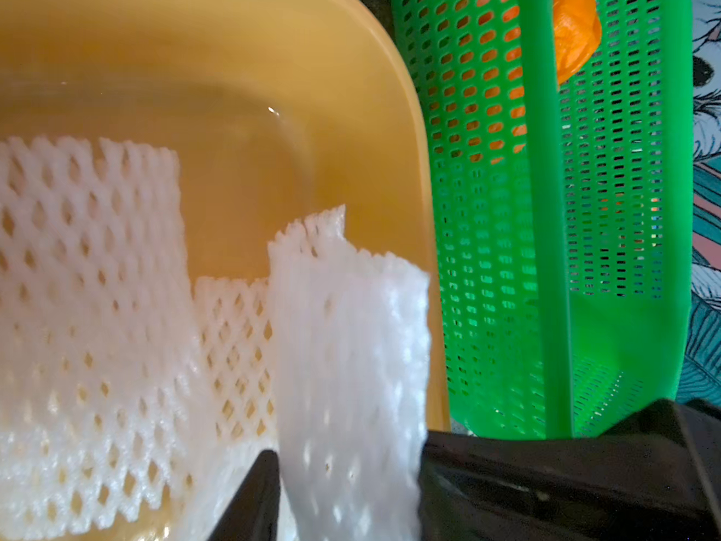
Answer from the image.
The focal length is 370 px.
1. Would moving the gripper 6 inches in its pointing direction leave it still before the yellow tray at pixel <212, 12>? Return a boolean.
False
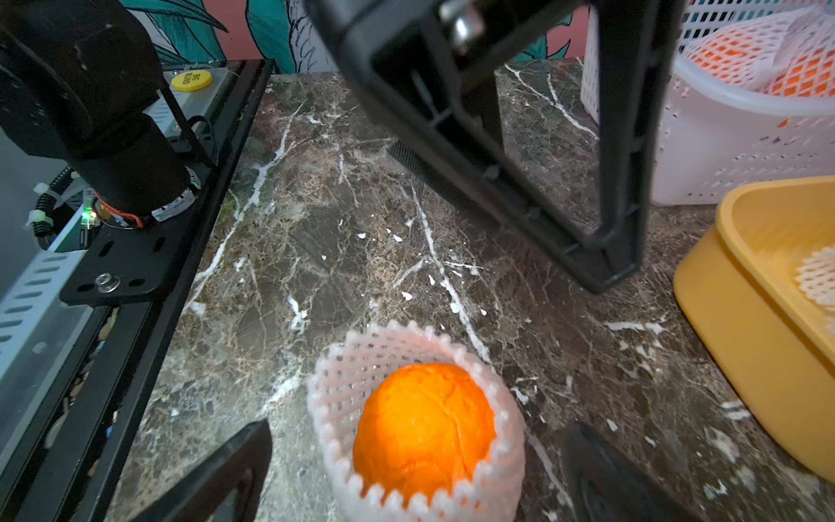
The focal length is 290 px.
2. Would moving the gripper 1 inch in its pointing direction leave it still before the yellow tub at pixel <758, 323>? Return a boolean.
True
